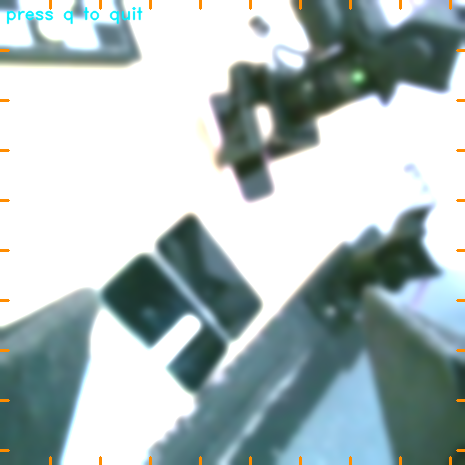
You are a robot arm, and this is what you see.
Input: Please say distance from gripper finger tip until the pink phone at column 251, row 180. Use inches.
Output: 16.8 inches
